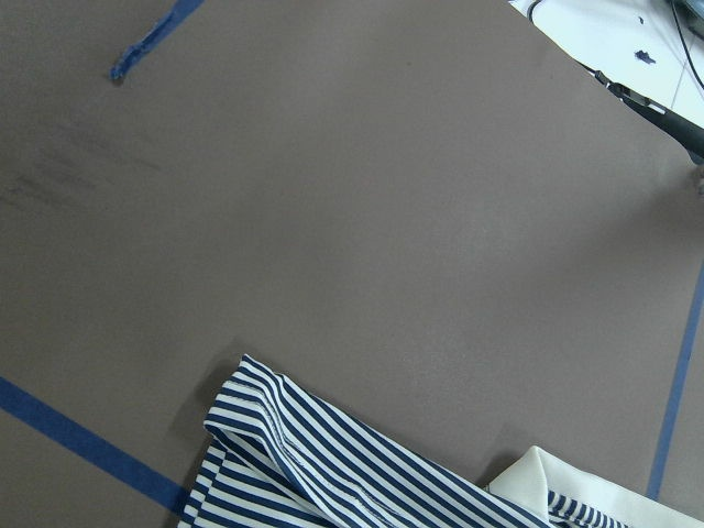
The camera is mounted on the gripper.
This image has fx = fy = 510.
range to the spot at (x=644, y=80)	61.7 cm.
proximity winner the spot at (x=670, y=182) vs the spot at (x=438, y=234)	The spot at (x=438, y=234).
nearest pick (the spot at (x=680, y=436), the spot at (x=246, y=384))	The spot at (x=246, y=384).
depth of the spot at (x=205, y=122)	27.7 cm.
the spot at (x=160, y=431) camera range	23.0 cm.
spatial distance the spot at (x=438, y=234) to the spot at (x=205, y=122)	14.9 cm.
